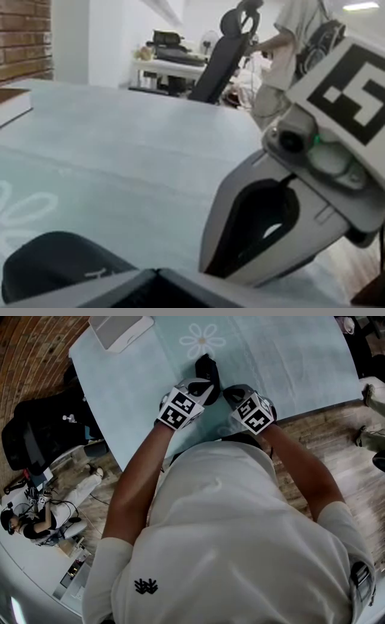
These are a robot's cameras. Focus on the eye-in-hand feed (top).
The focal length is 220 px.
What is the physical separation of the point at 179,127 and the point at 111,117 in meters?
0.151

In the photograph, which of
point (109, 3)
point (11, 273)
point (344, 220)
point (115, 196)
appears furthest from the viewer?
point (109, 3)

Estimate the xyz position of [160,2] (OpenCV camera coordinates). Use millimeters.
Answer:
(-353, -2031, 2585)

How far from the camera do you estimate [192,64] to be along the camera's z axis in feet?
5.986

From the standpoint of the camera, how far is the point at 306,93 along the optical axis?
0.145 m

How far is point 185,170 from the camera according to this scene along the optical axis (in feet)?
1.055

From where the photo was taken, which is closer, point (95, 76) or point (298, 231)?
point (298, 231)

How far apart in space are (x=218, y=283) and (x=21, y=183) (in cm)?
24.7

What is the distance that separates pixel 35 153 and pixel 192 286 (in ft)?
0.978

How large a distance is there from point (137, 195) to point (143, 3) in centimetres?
264.2

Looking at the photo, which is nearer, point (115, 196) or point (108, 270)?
point (108, 270)

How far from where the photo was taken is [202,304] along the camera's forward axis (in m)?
0.075

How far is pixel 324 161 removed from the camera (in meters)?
0.136

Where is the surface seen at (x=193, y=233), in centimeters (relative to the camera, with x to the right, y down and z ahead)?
(0.3, 8.1, 21.7)

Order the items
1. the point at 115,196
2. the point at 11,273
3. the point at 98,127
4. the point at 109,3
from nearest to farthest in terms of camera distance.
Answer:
the point at 11,273 → the point at 115,196 → the point at 98,127 → the point at 109,3

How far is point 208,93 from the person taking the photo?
85.7cm

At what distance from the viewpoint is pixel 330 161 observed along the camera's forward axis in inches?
5.28

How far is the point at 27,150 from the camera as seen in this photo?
10.60 inches

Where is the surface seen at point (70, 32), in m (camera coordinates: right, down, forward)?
(-0.516, -0.551, 0.802)

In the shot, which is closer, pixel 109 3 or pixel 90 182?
pixel 90 182

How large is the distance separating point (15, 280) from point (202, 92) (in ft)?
2.939

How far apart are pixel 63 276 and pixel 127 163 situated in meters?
0.218

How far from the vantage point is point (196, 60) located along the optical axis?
1.810m
